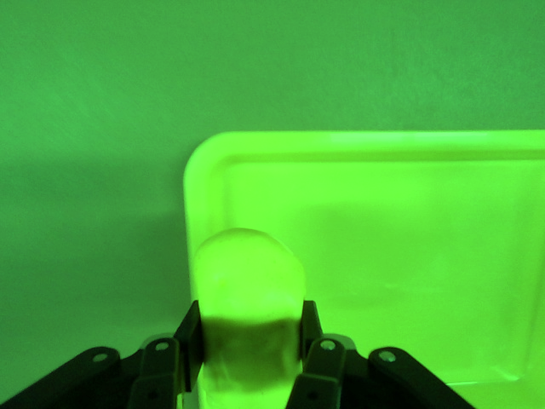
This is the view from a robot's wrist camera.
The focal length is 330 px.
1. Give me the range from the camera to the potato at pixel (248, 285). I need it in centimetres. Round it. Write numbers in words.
Fourteen centimetres
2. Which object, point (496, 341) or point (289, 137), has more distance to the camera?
Point (496, 341)
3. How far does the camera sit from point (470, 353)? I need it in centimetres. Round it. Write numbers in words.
Thirty-one centimetres
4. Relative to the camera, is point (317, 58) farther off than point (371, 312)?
No
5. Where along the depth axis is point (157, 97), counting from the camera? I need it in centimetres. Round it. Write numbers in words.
Twenty-five centimetres
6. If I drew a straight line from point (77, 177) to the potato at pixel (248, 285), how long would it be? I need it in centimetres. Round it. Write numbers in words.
Twenty centimetres
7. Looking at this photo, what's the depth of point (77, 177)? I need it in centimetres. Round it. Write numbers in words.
Twenty-six centimetres
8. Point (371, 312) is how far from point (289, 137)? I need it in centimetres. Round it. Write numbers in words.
Seventeen centimetres
